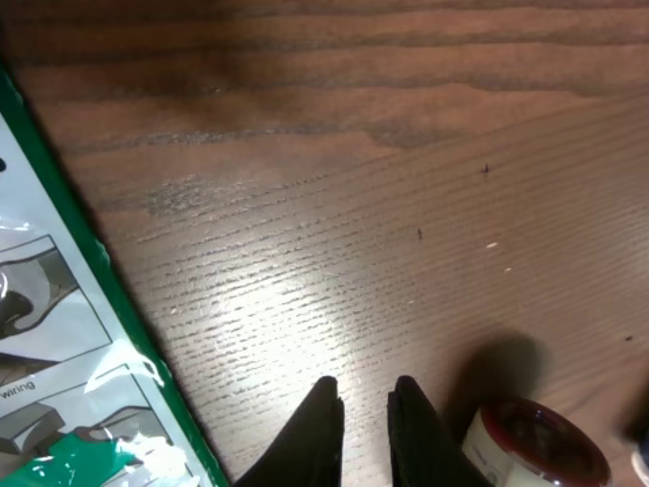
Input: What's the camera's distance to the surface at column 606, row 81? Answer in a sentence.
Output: That's 17.8 centimeters.
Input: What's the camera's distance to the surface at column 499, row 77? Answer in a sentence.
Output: That's 16.4 centimeters.
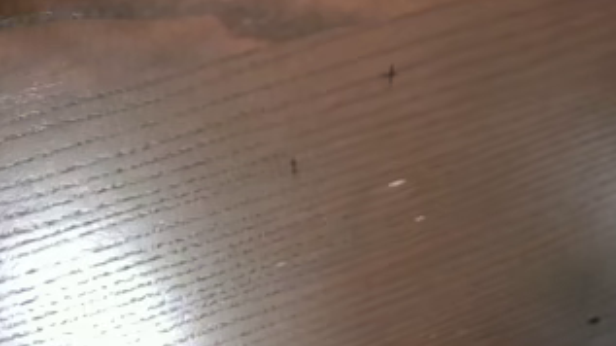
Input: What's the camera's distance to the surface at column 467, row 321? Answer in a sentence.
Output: That's 24.5 centimeters.
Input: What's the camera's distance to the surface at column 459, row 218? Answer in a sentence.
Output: That's 22.3 centimeters.
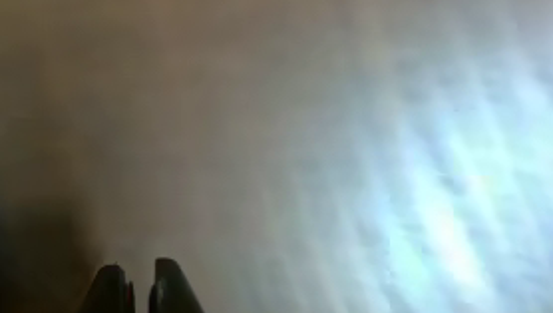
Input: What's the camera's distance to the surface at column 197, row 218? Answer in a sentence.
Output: That's 11.6 centimeters.
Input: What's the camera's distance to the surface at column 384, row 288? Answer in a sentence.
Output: That's 12.5 centimeters.
